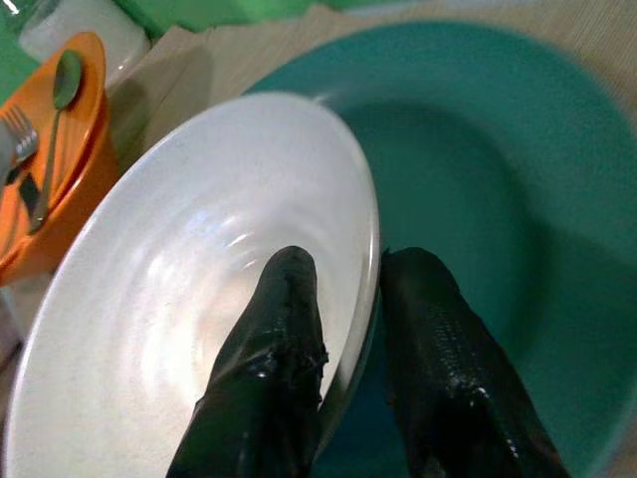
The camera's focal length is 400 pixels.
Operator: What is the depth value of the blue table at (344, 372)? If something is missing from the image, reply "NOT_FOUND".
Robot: NOT_FOUND
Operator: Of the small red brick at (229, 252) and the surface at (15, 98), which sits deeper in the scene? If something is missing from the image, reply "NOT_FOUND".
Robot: NOT_FOUND
